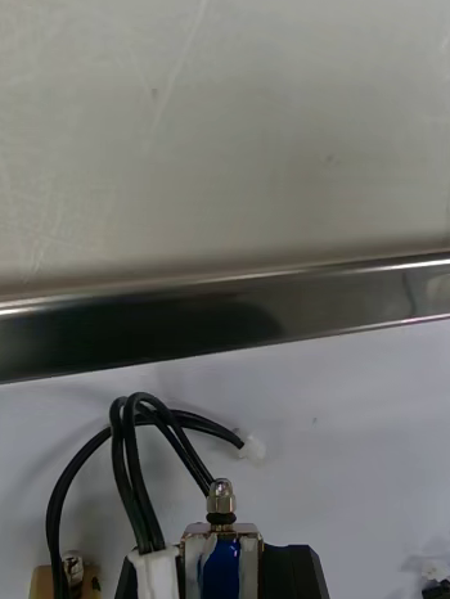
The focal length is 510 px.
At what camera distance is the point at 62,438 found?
0.10 meters

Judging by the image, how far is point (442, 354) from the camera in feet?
0.42

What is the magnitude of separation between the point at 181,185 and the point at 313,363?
0.05 metres

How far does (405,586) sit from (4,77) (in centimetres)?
17.2

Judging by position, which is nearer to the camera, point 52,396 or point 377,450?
point 52,396

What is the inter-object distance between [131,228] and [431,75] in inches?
2.74

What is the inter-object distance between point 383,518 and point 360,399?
4.2 cm

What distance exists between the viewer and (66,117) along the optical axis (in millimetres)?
90

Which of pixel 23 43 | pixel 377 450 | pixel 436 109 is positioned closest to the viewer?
pixel 23 43

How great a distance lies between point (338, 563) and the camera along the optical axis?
0.14 metres

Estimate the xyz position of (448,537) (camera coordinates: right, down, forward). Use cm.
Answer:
(6.9, 7.4, 15.2)

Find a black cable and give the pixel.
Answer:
(134, 464)

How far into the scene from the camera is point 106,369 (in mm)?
103

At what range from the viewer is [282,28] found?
96 millimetres

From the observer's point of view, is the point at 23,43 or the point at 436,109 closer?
the point at 23,43

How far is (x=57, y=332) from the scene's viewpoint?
96 millimetres

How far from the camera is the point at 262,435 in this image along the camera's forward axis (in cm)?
12.0

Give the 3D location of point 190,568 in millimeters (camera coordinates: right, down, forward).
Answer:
(-6, 50, 90)
